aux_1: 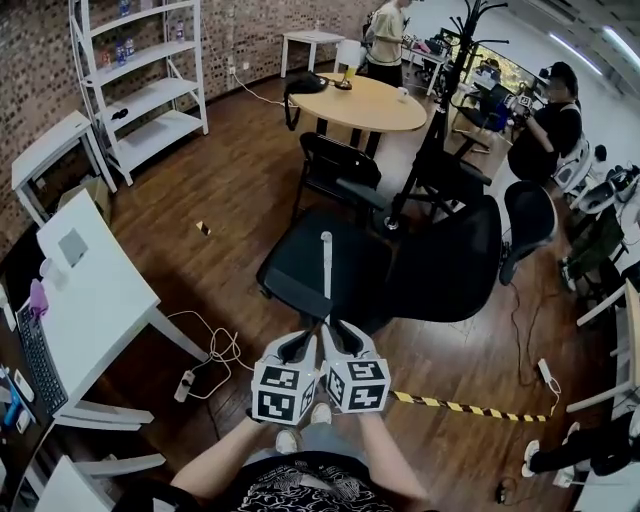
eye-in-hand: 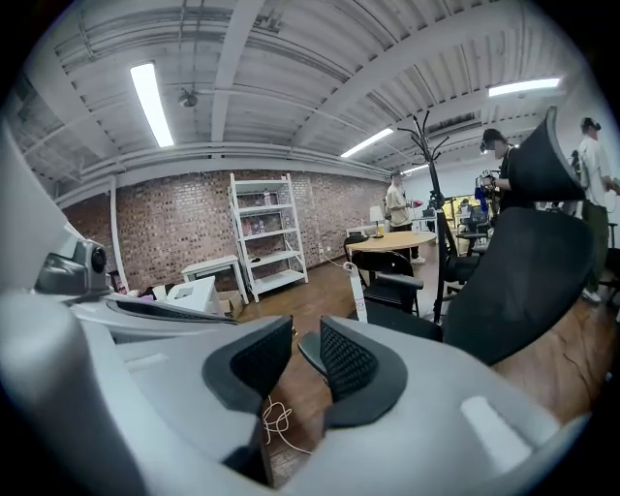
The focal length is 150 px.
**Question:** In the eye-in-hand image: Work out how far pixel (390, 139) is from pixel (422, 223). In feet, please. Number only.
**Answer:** 10.4

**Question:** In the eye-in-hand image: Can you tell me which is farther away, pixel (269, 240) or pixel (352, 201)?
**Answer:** pixel (352, 201)

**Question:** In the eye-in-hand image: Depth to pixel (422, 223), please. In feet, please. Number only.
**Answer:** 14.0

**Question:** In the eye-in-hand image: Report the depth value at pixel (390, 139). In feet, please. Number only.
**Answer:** 8.5

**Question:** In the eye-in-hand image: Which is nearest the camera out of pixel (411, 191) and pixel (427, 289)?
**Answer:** pixel (427, 289)

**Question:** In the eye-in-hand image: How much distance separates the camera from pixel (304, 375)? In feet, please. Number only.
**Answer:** 2.7

